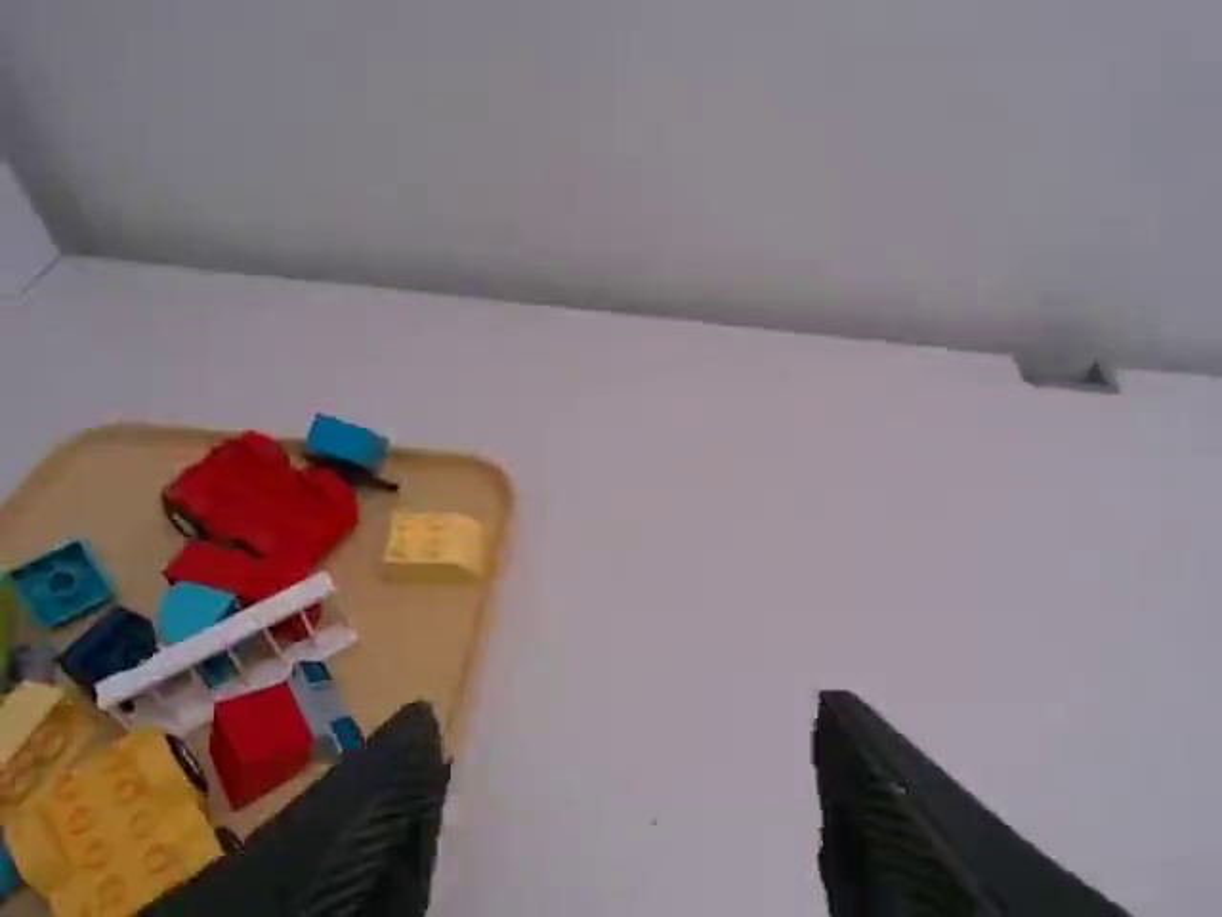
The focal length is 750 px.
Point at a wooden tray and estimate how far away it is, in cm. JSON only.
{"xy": [482, 575], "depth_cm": 38.5}
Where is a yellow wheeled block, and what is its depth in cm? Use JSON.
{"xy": [121, 828], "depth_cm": 27.6}
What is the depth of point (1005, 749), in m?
0.34
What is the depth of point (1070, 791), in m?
0.33
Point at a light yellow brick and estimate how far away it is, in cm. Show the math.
Position in the image: (436, 545)
Endpoints: (386, 545), (484, 545)
Size in the image = 484 - 386 = 98 px
Real size ~ 4.9 cm
Distance from the camera = focal length * real size / size in the image = 750 * 4.9 / 98 = 37.5 cm
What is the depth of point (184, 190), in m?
0.54
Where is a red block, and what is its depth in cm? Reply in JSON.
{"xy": [260, 742], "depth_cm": 29.8}
